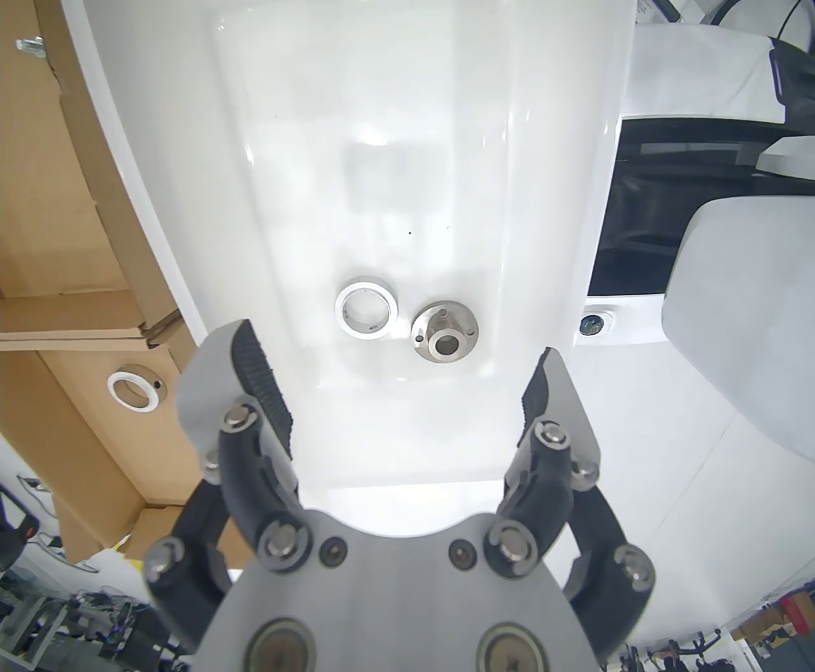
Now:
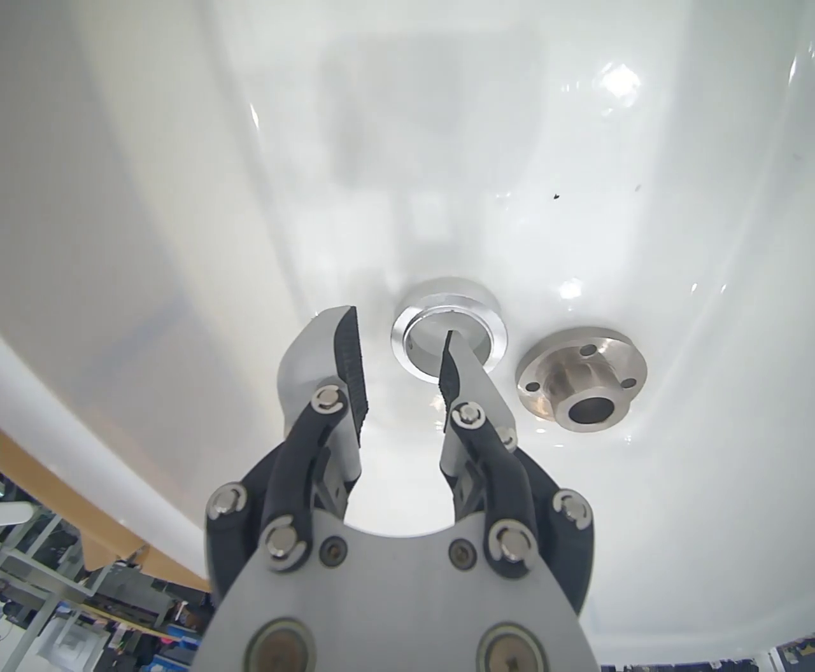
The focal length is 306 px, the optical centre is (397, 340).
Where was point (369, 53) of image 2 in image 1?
[316, 164]
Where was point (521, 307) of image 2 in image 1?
[405, 289]
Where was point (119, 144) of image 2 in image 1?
[174, 197]
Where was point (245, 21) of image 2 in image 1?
[256, 145]
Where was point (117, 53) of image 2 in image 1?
[181, 150]
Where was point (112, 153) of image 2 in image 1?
[170, 201]
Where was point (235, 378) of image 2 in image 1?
hidden
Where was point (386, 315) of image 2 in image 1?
[331, 297]
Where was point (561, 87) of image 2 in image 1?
[404, 181]
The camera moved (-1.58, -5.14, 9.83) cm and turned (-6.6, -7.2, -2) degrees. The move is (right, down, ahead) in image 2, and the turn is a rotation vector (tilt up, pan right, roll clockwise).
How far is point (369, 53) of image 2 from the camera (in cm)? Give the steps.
In image 1: (316, 164)
Lens distortion: too large to triangulate
Depth ≈ 8.7 cm
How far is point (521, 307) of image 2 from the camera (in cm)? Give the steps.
In image 1: (405, 289)
Lens distortion: small
Corrected for the turn = (405, 289) rotated by (6.6, 7.2, 2) degrees = (447, 252)
Disparity in x = 447 - 521 = -74 px
Pixels from centre = 447 - 397 = 50 px
Depth = (focal length · move right - pixels from centre · move ahead) / disparity = (306 · (-1.58) - 50 · 9.83) / (-74) = (-483.48 - 491.5) / (-74) = -974.98 / (-74) = 13.2 cm
